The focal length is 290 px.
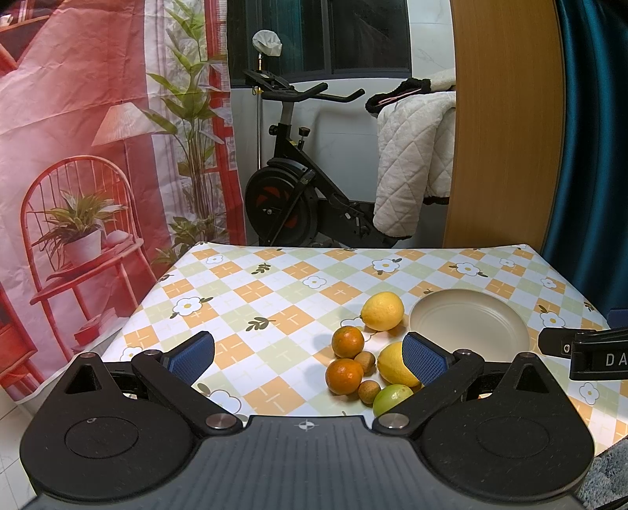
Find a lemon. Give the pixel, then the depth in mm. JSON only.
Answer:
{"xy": [382, 311], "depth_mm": 398}

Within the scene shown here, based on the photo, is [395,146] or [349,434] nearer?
[349,434]

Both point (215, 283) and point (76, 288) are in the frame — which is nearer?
point (215, 283)

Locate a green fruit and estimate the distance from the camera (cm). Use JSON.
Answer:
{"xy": [390, 397], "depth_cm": 27.0}

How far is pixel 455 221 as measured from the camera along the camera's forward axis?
0.756m

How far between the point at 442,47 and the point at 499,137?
2.445 feet

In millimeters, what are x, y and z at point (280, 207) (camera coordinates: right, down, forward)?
(-134, -290, 1446)

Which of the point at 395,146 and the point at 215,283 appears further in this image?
the point at 395,146

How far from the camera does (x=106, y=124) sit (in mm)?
663

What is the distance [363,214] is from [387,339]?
2.558ft

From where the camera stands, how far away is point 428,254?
2.039ft

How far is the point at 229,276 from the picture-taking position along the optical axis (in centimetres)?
57.5

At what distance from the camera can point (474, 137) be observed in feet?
2.035

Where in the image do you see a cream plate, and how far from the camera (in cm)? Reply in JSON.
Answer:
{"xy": [471, 325], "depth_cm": 39.9}

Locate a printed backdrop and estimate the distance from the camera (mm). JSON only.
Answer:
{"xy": [79, 156], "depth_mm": 622}

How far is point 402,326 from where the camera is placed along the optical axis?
0.423 meters

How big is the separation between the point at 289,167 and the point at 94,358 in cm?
134.1

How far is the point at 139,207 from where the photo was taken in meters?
0.865

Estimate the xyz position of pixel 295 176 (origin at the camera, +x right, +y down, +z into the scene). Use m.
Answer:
(-0.057, -0.414, 1.318)

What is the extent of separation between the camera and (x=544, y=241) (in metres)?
0.618

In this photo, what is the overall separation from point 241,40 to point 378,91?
99.1cm
